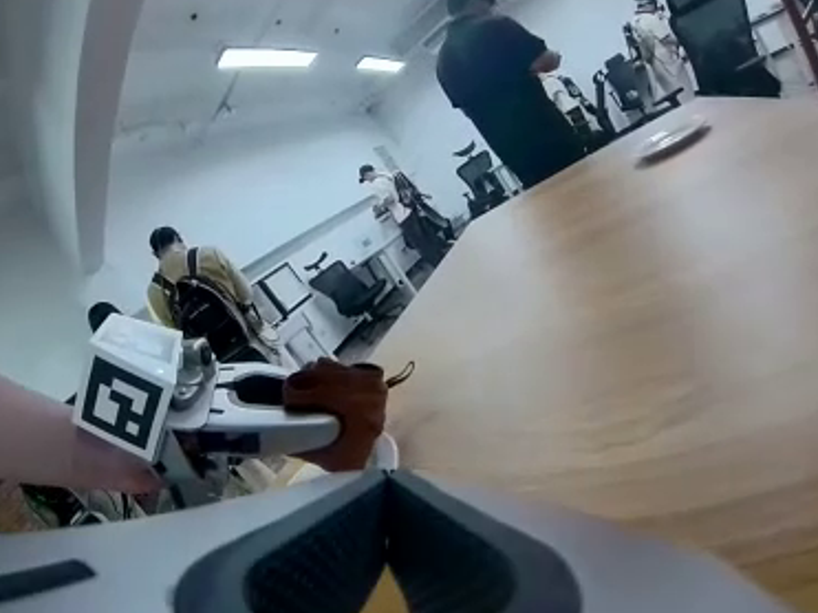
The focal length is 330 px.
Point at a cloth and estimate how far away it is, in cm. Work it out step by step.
Position in the image: (347, 406)
Edge pixels: (285, 409), (383, 420)
Size in the image = √((383 − 285)² + (420 − 409)²) = 99 px
Physical size ≈ 7.6 cm
Depth = focal length × physical size ÷ size in the image = 330 × 7.6 ÷ 99 = 25.3 cm
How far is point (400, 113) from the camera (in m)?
5.444
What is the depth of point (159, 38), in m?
1.876
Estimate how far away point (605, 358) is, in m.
0.216
